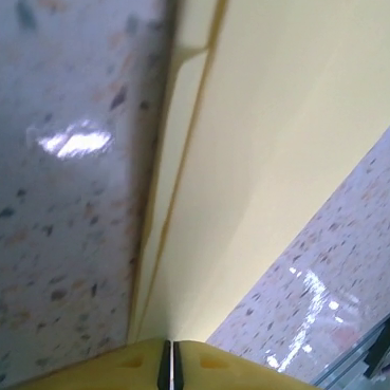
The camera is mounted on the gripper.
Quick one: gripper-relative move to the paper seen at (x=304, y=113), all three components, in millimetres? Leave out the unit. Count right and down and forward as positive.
(+26, -52, +14)
